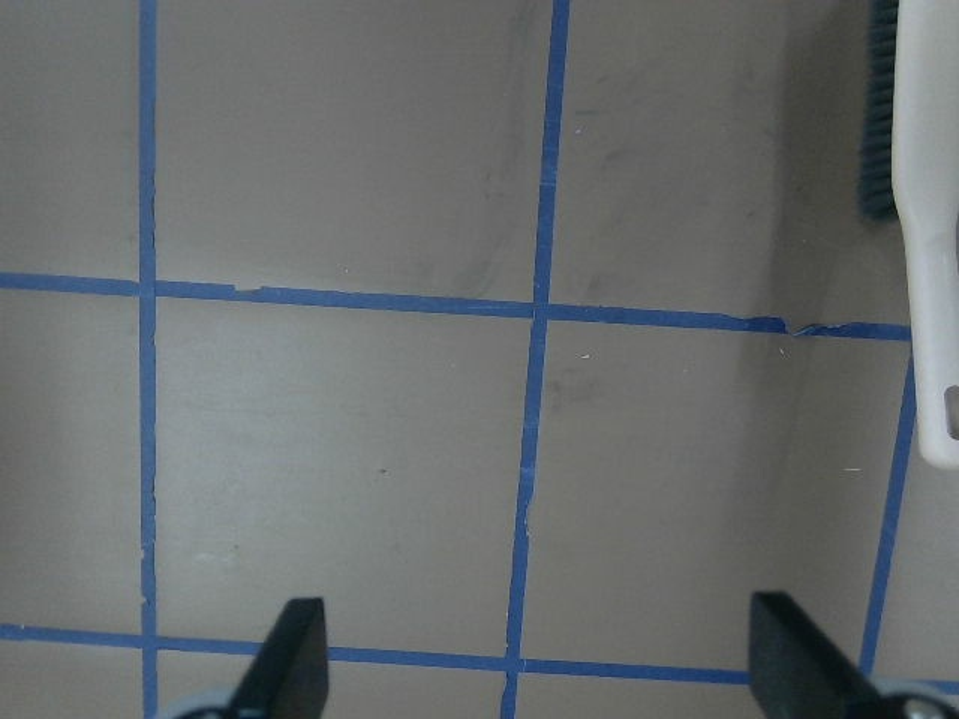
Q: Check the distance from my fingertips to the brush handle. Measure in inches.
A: approx. 14.4in
